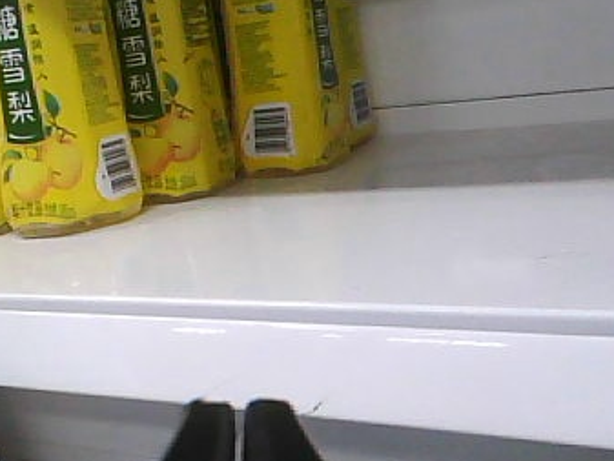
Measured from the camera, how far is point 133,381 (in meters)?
0.348

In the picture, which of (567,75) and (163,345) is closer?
(163,345)

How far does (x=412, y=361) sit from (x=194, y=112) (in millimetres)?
239

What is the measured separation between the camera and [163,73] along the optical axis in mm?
473

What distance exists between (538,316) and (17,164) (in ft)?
0.990

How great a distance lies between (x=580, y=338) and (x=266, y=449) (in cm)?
18.9

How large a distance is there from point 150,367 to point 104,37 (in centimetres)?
19.3

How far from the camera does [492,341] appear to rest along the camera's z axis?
0.282 meters

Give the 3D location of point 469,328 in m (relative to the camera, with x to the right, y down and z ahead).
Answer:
(0.050, 0.031, 0.284)

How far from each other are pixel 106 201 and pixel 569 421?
0.900 ft

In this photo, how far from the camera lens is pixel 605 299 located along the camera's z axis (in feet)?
0.891

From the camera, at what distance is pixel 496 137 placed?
576 mm

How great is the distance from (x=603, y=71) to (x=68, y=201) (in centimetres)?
34.2

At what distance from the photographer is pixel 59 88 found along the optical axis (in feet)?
1.452

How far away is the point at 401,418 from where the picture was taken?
295 mm

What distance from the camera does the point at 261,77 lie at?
1.683 feet

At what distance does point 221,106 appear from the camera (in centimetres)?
51.2

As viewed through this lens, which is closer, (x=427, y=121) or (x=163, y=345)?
(x=163, y=345)

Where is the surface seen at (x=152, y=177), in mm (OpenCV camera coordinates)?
(-85, -29, 491)

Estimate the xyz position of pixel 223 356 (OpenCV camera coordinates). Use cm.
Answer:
(-3.1, 4.6, 32.7)
